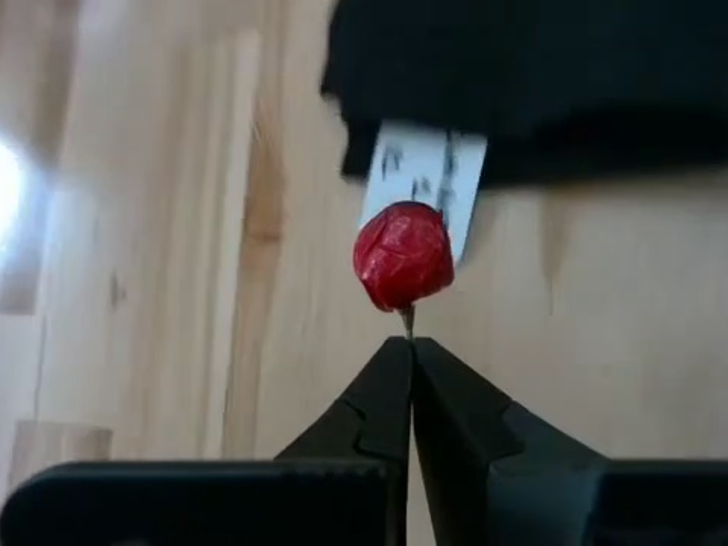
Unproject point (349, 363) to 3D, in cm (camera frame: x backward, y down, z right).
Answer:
(-16.1, 3.0, -0.5)

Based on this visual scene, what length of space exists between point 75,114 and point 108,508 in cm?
21.9

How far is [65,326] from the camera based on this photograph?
19.2cm

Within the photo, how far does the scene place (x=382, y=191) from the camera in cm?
16.5

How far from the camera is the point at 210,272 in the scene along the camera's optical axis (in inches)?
7.09

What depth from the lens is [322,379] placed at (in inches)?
6.41

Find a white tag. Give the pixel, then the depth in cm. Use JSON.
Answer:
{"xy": [423, 170], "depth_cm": 16.1}

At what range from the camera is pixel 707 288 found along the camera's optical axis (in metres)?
0.137

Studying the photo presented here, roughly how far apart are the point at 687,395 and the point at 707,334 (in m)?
0.018

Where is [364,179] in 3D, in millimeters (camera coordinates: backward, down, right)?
(-170, -32, 0)

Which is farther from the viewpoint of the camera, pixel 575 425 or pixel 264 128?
pixel 264 128

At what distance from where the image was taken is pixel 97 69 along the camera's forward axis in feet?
0.689

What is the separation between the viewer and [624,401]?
0.139 metres

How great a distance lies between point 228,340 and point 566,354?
0.112m

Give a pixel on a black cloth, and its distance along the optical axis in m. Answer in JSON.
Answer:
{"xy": [598, 69], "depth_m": 0.141}

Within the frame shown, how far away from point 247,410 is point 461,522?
113 mm

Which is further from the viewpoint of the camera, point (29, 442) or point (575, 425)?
point (29, 442)

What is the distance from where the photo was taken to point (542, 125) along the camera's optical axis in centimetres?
14.8

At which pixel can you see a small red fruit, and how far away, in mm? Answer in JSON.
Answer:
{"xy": [404, 257], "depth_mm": 99}

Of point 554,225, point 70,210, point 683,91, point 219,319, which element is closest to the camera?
point 683,91
